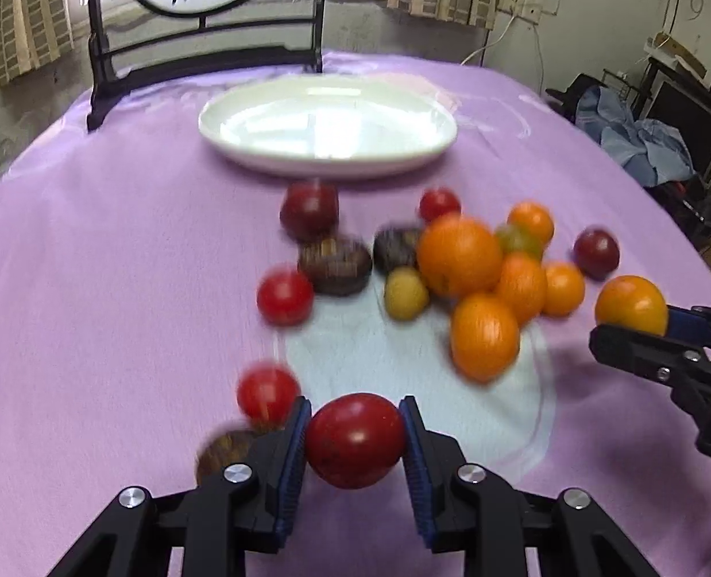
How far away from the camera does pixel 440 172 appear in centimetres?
31.3

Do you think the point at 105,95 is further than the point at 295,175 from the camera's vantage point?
Yes

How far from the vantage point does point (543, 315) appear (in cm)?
20.8

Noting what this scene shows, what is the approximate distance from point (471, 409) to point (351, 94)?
0.396 metres

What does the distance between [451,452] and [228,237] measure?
0.199 meters

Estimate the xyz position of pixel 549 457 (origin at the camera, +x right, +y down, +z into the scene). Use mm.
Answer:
(100, 84, 145)

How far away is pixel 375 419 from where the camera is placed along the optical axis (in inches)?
3.81

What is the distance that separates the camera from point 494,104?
0.465m

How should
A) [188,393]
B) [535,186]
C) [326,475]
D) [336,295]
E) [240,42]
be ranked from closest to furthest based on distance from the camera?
[326,475] → [188,393] → [336,295] → [535,186] → [240,42]

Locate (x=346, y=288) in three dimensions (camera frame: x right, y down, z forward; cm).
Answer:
(-0.5, 0.0, 19.5)

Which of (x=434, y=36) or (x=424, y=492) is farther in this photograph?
(x=434, y=36)

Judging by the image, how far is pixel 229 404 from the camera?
153 mm

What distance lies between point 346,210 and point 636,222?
345 mm

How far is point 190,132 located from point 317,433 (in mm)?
364

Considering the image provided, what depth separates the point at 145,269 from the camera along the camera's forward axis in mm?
202

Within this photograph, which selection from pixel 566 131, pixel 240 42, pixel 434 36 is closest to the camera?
pixel 566 131

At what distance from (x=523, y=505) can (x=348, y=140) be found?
333 mm

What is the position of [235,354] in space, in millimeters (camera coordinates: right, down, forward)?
(-61, 33, 171)

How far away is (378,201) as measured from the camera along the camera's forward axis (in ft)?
0.881

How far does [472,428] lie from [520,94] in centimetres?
63.3

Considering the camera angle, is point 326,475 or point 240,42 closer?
point 326,475

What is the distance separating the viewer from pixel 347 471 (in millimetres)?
91

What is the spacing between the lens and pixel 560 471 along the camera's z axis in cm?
13.9
